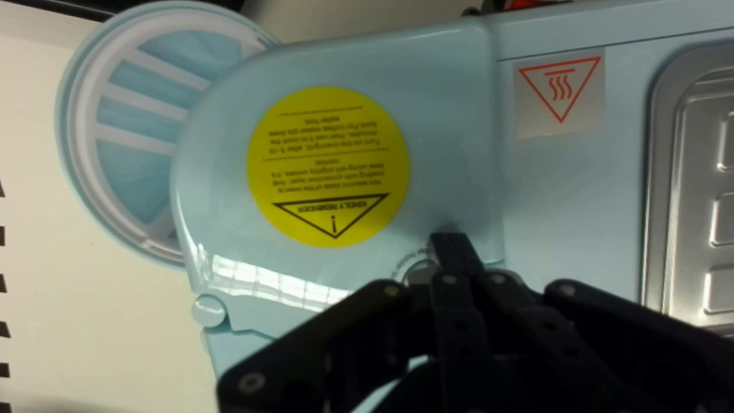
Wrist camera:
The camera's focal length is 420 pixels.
**The yellow sticker at (330,167) and the spot at (418,272): distance?**
0.056 metres

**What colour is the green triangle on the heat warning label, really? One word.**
Red

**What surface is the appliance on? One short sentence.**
The appliance is on a white surface.

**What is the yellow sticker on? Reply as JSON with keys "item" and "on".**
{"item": "yellow sticker", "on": "light blue appliance"}

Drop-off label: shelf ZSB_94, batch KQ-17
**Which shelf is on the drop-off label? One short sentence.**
The shelf is ZSB_94.

**Checking: how far is the spot at (155,20) from my camera right now?**
0.171 metres

**Depth of the yellow sticker at (330,167) from the viewer?**
0.164 metres

